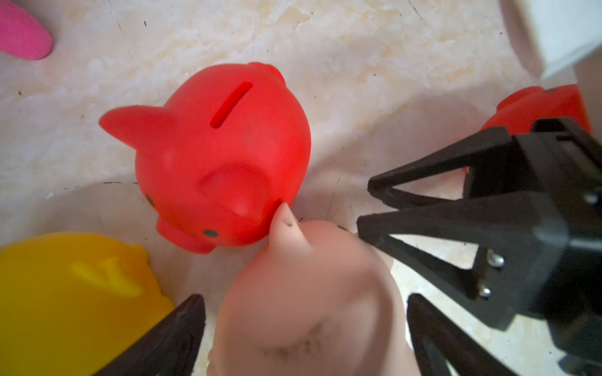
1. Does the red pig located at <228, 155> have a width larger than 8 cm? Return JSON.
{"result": true}
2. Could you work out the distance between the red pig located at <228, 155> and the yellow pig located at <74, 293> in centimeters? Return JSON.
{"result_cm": 9.3}
